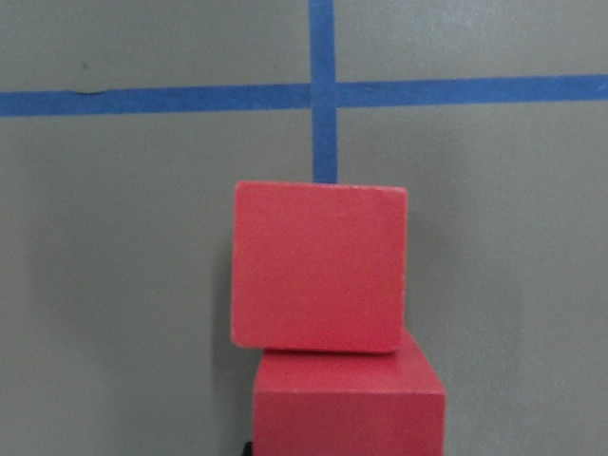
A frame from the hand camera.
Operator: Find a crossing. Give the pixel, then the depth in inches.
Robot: (324, 95), 7.0 in
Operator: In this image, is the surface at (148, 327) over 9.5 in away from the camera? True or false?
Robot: false
